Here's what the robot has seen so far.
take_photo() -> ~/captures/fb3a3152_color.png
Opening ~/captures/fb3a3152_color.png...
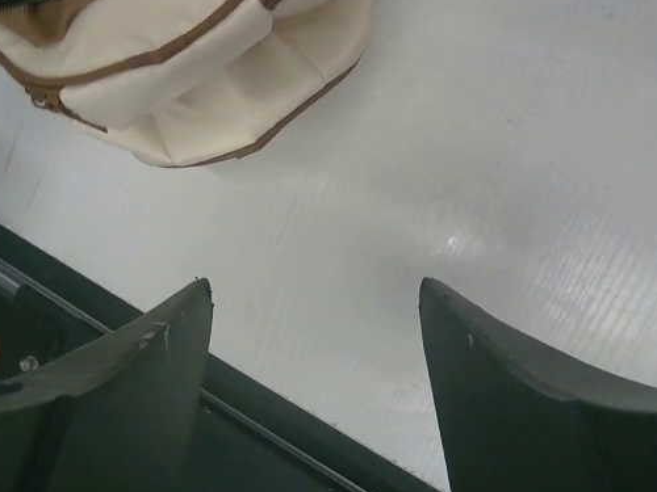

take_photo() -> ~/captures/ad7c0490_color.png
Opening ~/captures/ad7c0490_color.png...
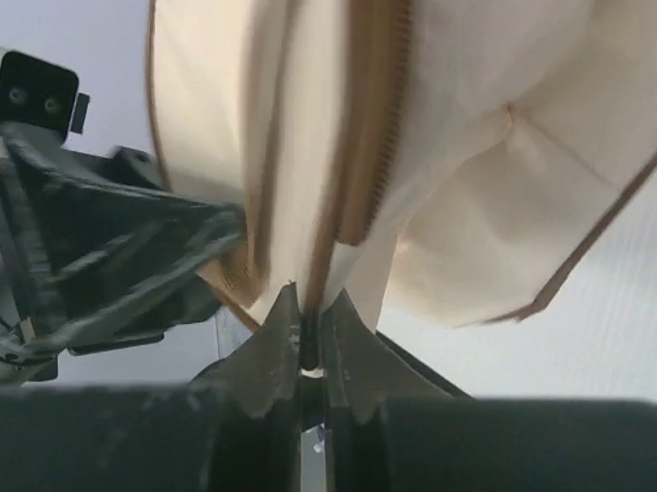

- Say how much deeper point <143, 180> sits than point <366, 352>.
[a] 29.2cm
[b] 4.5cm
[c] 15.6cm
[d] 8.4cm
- c
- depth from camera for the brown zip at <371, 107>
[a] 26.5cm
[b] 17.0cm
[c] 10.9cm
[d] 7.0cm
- c
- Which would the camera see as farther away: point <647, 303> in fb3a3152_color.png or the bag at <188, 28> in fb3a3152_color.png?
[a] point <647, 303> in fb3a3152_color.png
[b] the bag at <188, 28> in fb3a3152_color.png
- a
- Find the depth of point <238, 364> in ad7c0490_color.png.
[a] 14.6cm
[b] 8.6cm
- b
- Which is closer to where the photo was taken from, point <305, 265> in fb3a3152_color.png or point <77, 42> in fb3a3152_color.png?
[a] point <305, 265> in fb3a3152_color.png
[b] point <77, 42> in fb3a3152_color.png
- b
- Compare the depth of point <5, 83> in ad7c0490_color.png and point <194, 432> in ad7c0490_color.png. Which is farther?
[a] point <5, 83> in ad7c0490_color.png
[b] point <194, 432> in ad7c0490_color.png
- a
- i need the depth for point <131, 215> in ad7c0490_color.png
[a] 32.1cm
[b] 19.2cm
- b
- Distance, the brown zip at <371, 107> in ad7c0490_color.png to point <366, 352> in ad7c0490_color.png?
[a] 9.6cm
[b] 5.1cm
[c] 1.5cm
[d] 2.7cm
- b
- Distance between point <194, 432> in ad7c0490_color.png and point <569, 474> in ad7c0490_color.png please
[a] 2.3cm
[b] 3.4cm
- a
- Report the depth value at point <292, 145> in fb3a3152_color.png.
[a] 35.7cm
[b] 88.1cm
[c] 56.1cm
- a
